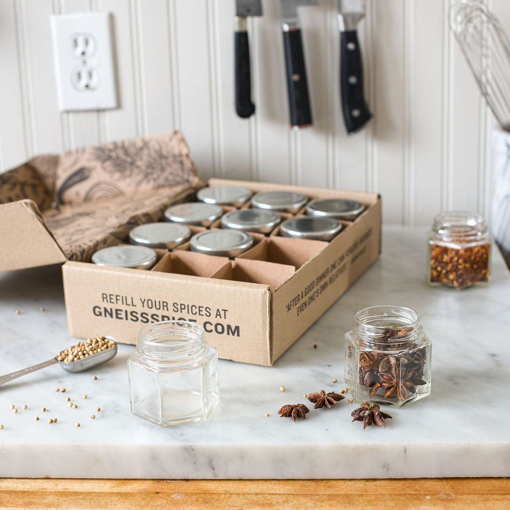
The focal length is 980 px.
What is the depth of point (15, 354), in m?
0.828
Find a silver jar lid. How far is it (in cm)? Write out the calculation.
Pixel: (126, 257)
Opposite edges: (92, 256), (156, 257)
Span in pixels = √((156 - 92)² + (257 - 256)²) = 64 px
True span ≈ 5.6 cm
Depth = focal length · true span / span in pixels = 980 · 5.6 / 64 = 85.8 cm
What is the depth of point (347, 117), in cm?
106.6
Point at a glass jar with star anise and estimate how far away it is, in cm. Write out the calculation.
Pixel: (388, 356)
Opposite edges: (381, 305), (393, 404)
Span in pixels = √((393 - 381)² + (404 - 305)²) = 100 px
True span ≈ 7.4 cm
Depth = focal length · true span / span in pixels = 980 · 7.4 / 100 = 72.5 cm
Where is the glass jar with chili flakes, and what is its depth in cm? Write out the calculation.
Pixel: (458, 250)
Opposite edges: (458, 288), (459, 211)
Span in pixels = √((459 - 458)² + (288 - 211)²) = 77 px
True span ≈ 7.1 cm
Depth = focal length · true span / span in pixels = 980 · 7.1 / 77 = 90.4 cm
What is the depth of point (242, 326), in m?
0.780
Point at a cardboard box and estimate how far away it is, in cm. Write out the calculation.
Pixel: (231, 289)
Opposite edges: (67, 317), (379, 253)
Span in pixels = √((379 - 67)² + (317 - 253)²) = 318 px
True span ≈ 26.6 cm
Depth = focal length · true span / span in pixels = 980 · 26.6 / 318 = 82.0 cm
